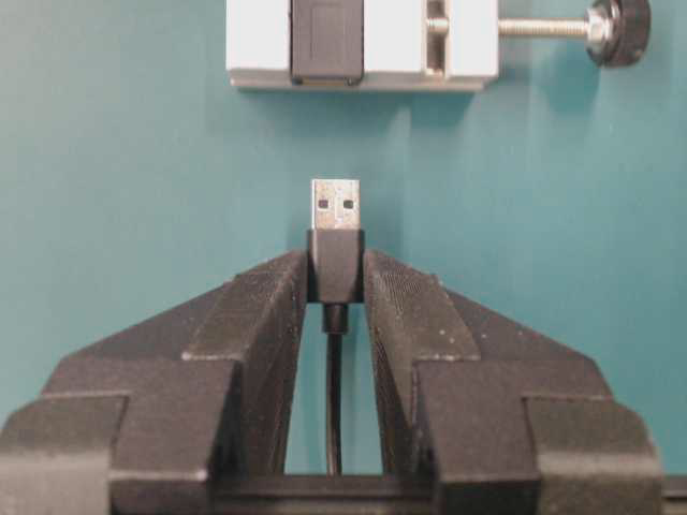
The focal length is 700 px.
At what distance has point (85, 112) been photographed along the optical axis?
0.145 metres

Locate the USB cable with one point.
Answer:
(335, 259)

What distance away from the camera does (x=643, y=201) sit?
148mm

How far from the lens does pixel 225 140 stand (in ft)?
0.479

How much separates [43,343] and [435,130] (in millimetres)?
93

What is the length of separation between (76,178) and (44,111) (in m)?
0.015

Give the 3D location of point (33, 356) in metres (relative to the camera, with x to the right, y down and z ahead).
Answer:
(-0.063, 0.018, 0.144)

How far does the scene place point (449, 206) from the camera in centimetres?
14.7

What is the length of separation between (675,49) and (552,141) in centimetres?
3.2

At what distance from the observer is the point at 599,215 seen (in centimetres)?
14.8

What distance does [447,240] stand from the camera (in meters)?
0.147

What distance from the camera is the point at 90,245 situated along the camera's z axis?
0.145 m

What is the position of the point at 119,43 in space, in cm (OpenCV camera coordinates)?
(-4.6, -4.7, 14.5)

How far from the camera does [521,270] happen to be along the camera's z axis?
14.7cm
